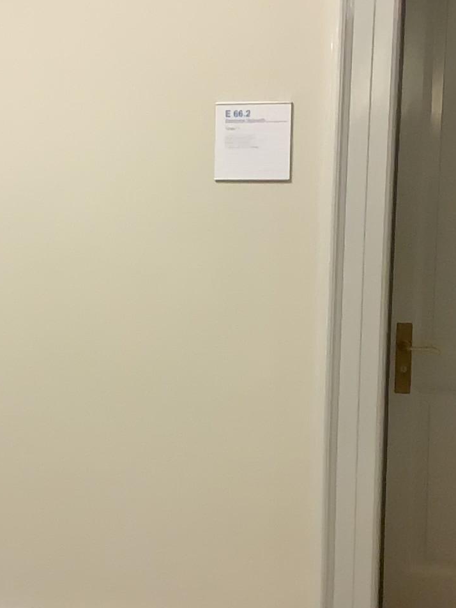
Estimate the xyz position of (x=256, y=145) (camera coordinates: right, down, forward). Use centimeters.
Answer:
(8, -44, 283)

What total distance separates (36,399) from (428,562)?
1.48 metres

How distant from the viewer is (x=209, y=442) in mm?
2964

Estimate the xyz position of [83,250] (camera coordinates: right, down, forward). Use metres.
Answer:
(-0.42, -0.15, 2.95)

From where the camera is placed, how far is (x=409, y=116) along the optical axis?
3.38 metres

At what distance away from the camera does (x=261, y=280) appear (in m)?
2.88

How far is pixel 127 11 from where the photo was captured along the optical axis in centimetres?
284

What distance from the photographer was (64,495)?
305 centimetres

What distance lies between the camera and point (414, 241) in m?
3.44

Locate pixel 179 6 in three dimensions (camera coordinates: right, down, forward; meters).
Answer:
(-0.13, -0.82, 2.81)

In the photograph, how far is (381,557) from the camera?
303 cm

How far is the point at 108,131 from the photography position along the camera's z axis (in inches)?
114

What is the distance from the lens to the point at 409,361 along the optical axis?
11.4 ft
